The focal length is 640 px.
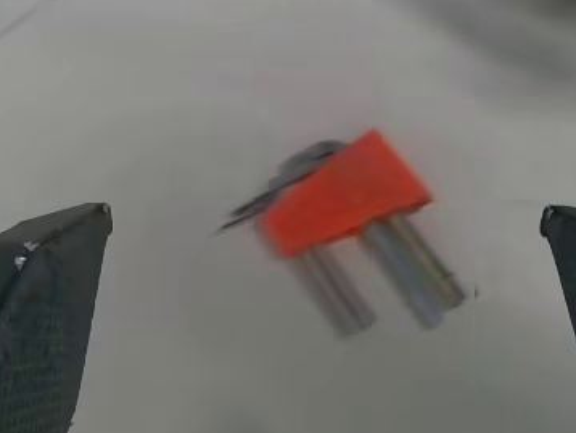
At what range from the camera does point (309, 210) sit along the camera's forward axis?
183 millimetres

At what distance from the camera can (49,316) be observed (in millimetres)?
75

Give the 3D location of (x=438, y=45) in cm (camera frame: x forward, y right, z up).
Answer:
(22.2, 5.3, 6.0)

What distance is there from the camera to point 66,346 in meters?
0.081

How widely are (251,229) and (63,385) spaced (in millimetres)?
109

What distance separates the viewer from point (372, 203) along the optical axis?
18.4cm

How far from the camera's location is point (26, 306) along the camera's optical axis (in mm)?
70

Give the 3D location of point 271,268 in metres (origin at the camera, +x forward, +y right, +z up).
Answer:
(0.180, -0.005, -0.014)

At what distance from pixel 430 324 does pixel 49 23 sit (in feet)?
0.552

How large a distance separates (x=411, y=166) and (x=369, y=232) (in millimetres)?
28

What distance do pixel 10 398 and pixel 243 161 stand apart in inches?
5.36

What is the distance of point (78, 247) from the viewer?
8.3 centimetres

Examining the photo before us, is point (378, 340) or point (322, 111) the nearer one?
point (378, 340)

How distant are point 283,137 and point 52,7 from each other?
0.346ft

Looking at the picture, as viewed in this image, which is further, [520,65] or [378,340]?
[520,65]

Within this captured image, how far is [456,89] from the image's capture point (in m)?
0.213

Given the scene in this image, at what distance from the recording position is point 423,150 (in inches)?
7.91

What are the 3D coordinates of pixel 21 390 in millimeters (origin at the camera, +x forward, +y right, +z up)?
(69, -29, -19)

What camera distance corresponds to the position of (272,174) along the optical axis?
19.5cm

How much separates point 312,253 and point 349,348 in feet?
0.094
